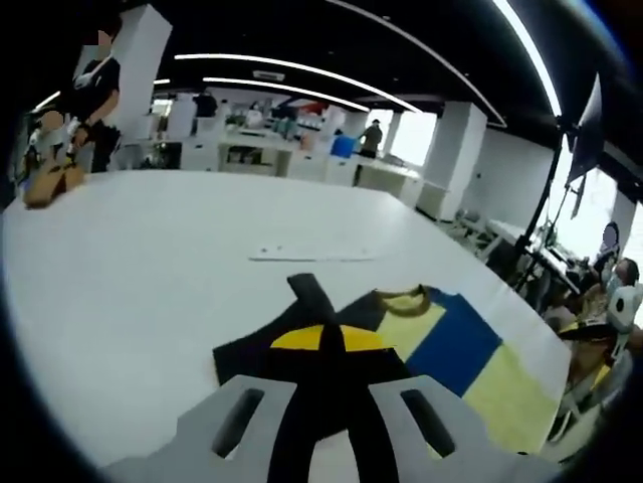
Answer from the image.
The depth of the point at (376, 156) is 431 cm.
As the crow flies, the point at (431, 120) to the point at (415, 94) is 80 cm.
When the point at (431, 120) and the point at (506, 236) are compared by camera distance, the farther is the point at (431, 120).
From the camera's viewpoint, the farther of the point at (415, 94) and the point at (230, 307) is the point at (415, 94).
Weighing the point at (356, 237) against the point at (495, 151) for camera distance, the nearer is the point at (356, 237).
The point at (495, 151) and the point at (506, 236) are 343 cm apart.
